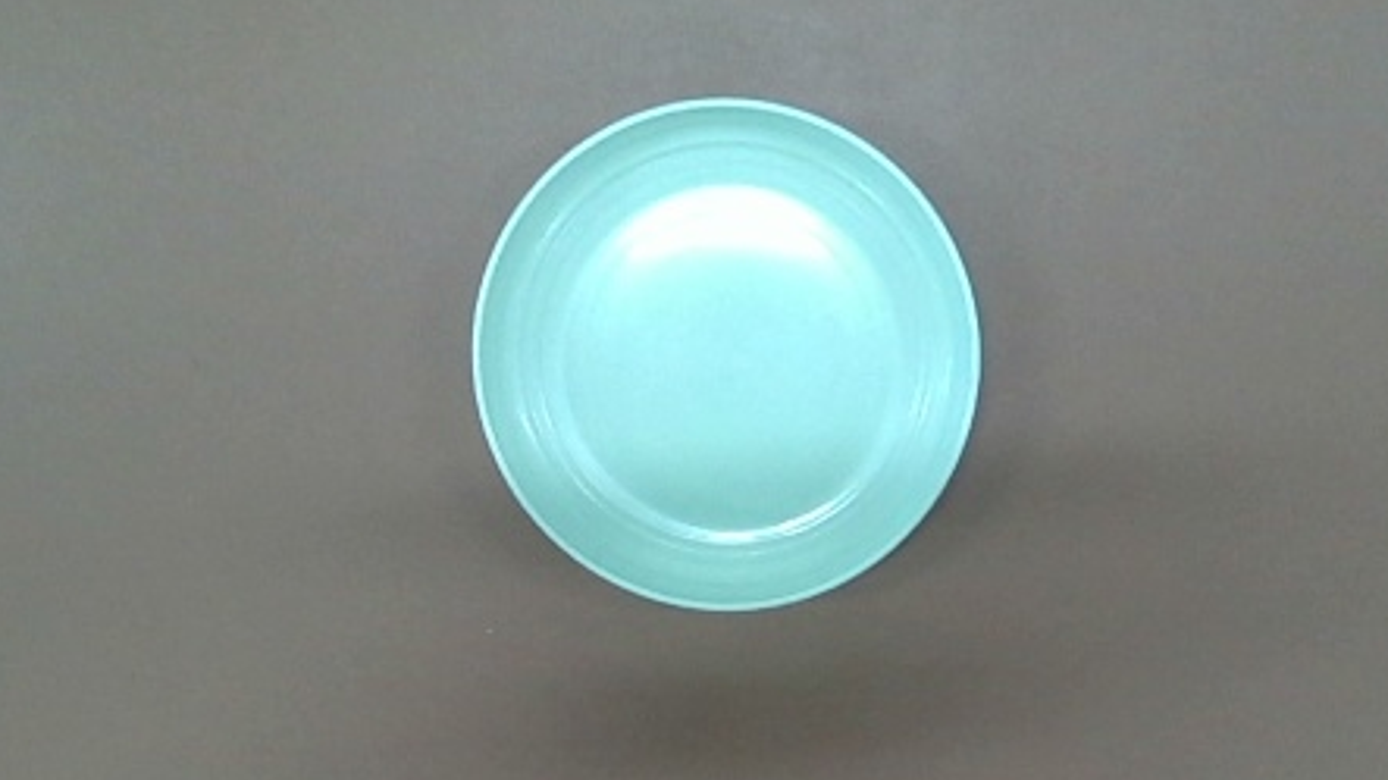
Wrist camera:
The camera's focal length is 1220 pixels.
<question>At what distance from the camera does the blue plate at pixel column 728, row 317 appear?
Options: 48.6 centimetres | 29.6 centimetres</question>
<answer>48.6 centimetres</answer>
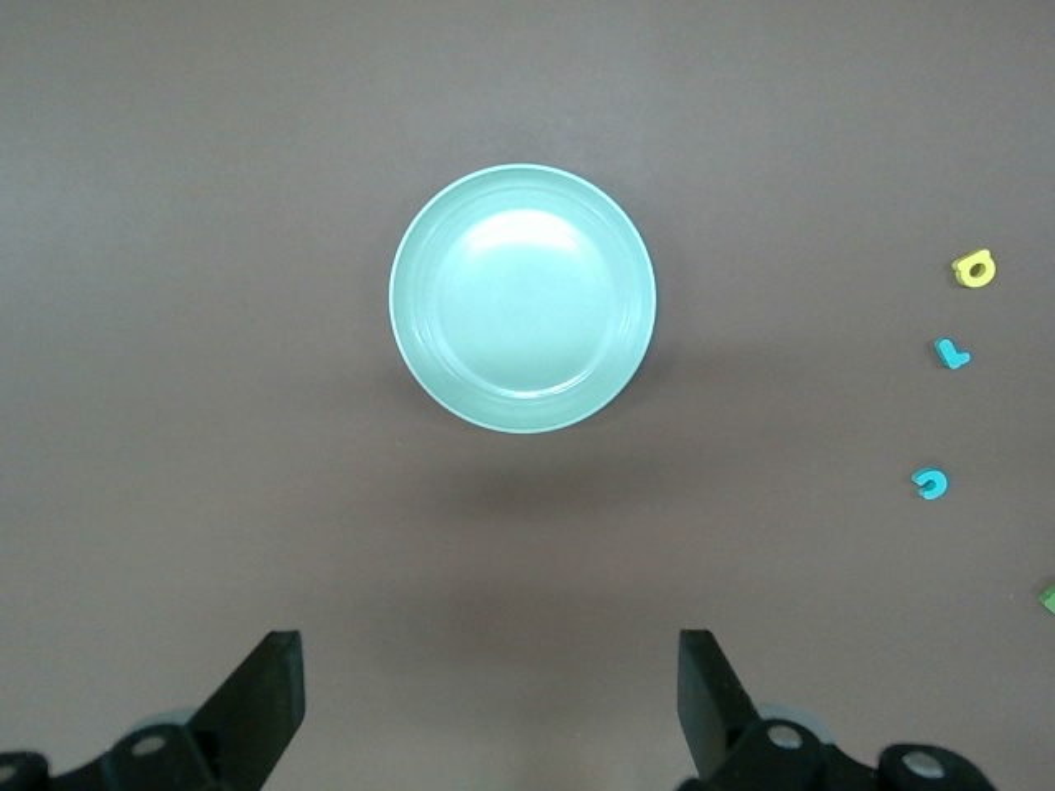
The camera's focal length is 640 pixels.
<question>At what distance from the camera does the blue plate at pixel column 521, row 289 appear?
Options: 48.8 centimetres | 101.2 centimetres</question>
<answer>48.8 centimetres</answer>
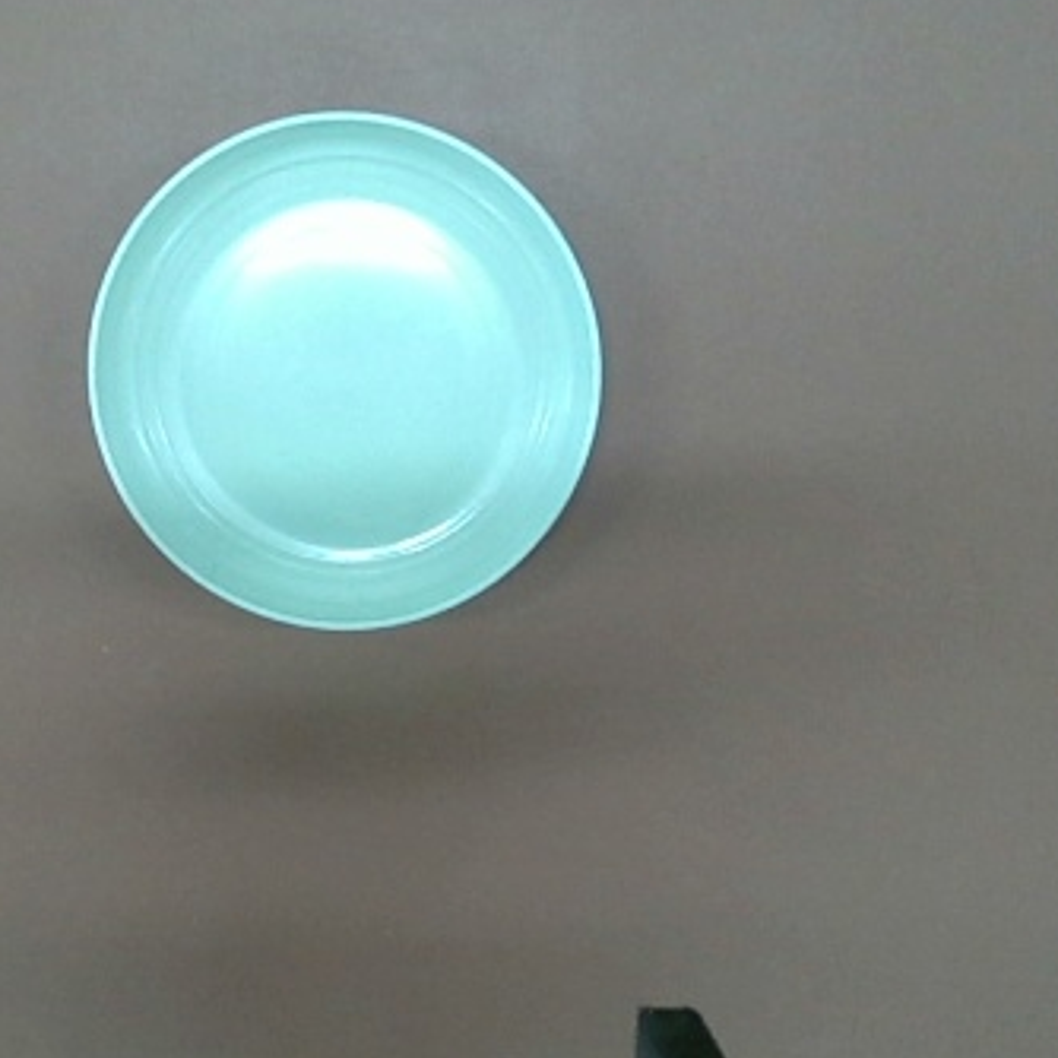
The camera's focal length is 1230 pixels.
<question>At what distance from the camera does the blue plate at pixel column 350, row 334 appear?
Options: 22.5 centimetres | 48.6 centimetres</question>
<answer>48.6 centimetres</answer>
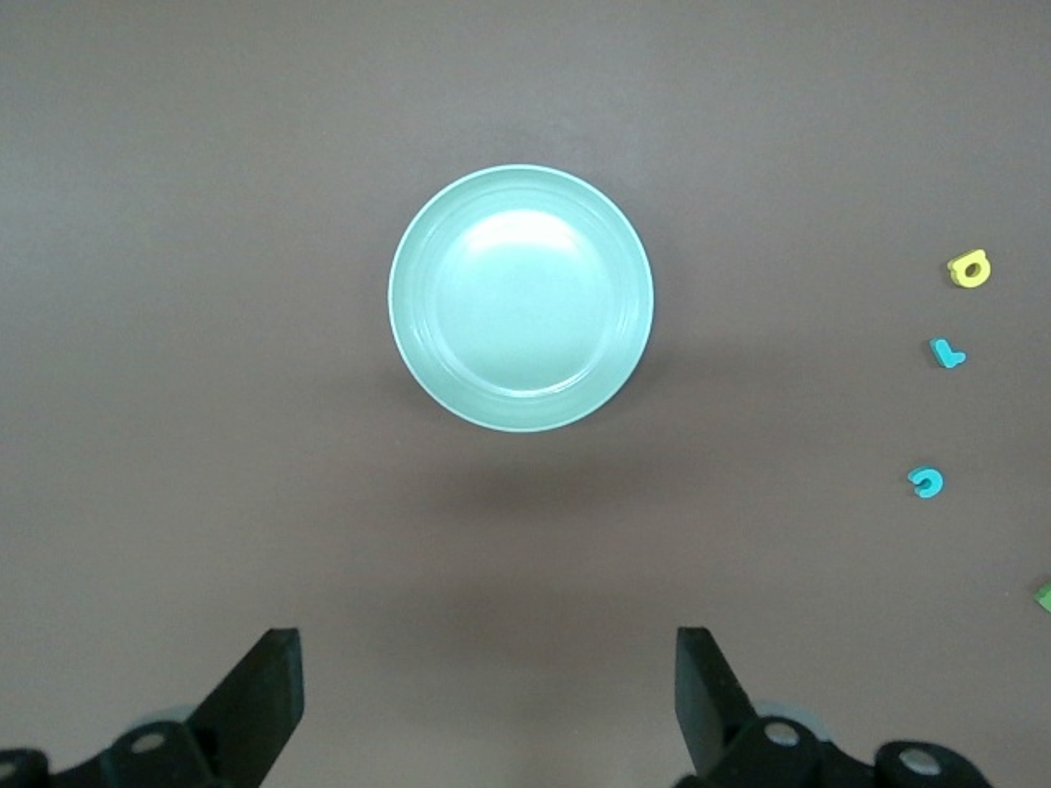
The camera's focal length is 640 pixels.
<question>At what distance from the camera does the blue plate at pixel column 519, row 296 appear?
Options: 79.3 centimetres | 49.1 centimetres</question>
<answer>49.1 centimetres</answer>
